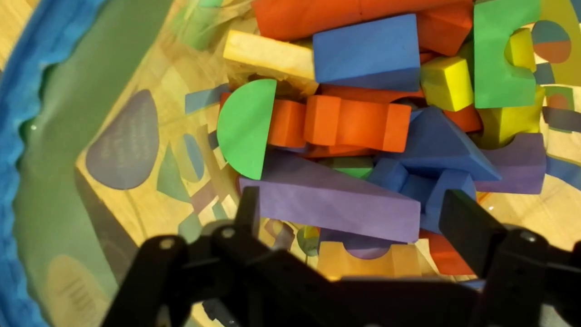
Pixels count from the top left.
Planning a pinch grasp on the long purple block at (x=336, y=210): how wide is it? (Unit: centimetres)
About 5.0 cm.
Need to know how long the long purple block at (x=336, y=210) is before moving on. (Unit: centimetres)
About 15.1 cm.
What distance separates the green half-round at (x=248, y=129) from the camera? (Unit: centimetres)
About 26.0 cm.
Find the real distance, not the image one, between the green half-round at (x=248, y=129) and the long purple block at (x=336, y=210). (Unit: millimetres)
About 97 mm.
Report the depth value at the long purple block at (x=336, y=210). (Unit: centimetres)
About 27.1 cm.
